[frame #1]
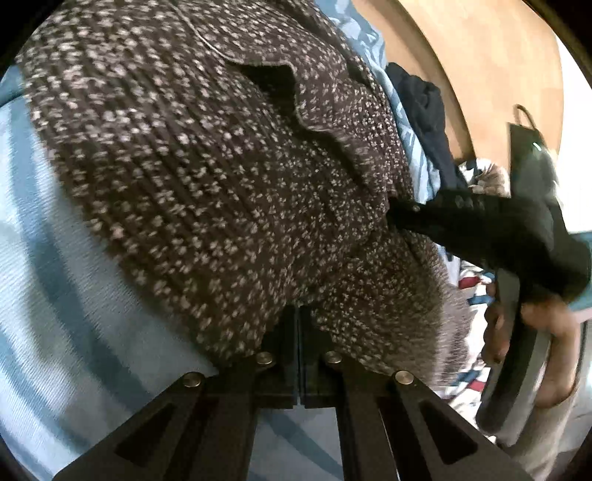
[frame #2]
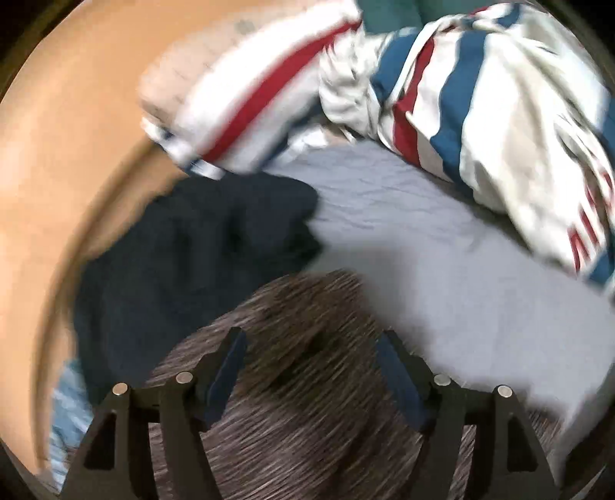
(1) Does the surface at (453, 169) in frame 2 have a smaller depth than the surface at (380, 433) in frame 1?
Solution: no
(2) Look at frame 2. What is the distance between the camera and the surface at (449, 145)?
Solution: approx. 7.2 inches
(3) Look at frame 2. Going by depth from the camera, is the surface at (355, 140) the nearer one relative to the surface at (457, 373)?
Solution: no
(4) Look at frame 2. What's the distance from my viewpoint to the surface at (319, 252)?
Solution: approx. 9.5 inches
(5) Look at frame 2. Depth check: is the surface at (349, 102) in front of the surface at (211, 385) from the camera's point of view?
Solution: no
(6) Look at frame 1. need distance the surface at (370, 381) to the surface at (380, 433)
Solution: approx. 0.9 inches
